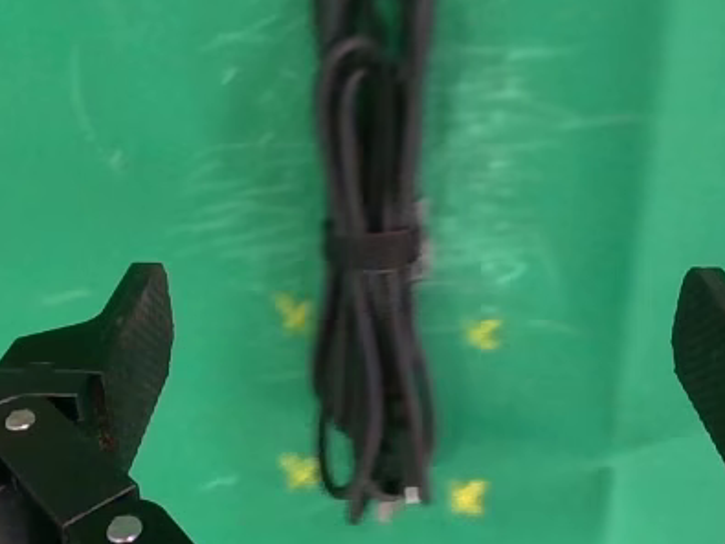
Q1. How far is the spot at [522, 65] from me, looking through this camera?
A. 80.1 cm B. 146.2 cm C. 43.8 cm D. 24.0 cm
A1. D. 24.0 cm

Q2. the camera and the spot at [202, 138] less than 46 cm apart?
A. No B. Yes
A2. B. Yes

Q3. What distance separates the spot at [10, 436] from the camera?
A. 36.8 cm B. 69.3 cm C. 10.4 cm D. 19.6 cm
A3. C. 10.4 cm

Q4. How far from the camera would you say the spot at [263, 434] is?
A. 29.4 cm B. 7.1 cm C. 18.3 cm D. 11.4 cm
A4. A. 29.4 cm

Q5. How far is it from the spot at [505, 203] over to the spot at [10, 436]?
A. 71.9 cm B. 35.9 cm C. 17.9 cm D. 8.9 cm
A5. C. 17.9 cm

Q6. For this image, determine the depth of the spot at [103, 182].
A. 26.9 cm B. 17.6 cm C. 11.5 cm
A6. A. 26.9 cm

